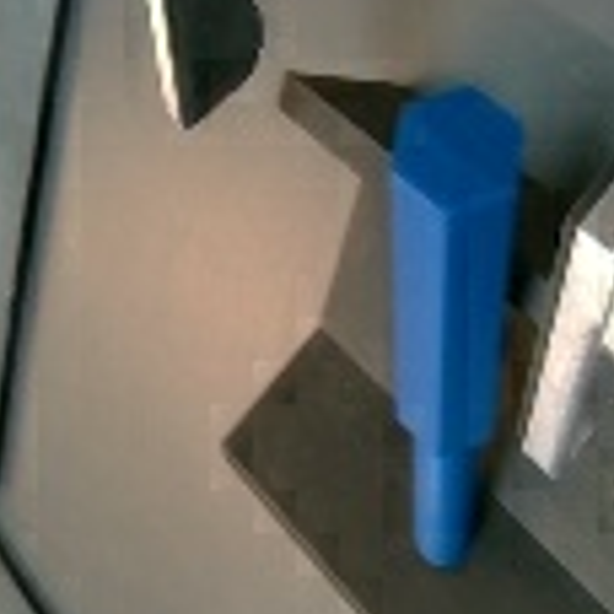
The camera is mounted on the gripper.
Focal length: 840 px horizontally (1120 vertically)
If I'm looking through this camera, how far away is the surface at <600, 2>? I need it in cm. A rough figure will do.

Its depth is about 20 cm.

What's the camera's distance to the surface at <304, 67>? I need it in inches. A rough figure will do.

I'd estimate 10 in.

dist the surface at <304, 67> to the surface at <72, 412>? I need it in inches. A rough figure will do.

About 6 in, straight-line.

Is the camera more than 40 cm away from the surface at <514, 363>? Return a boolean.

False

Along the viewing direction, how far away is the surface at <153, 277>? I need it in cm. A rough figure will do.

Its depth is about 31 cm.

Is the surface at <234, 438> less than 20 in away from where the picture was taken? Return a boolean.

True

